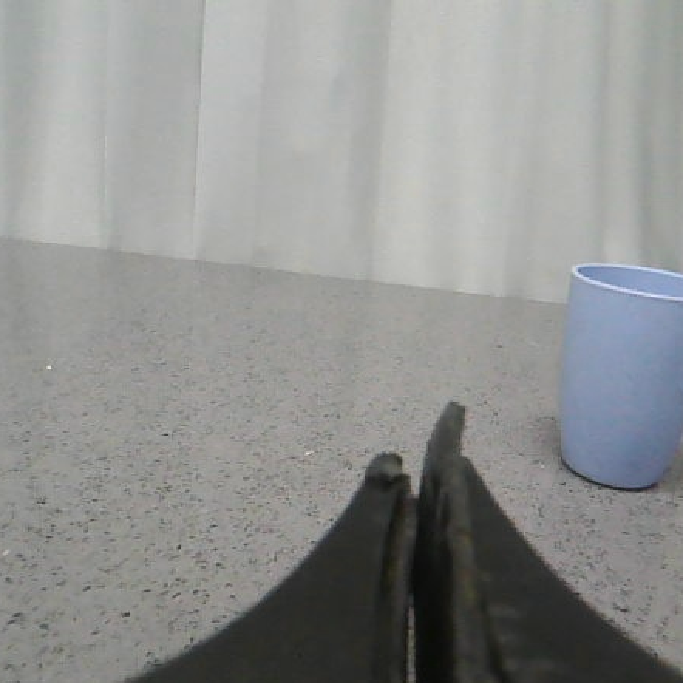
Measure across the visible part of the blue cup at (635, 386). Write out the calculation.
Actual size ≈ 12.3 cm
Opposite edges: (621, 488), (652, 269)
Size in pixels = sqrt((652 - 621)^2 + (488 - 269)^2) = 221 px
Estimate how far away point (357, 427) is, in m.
0.434
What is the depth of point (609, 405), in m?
0.380
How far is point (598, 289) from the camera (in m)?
0.367
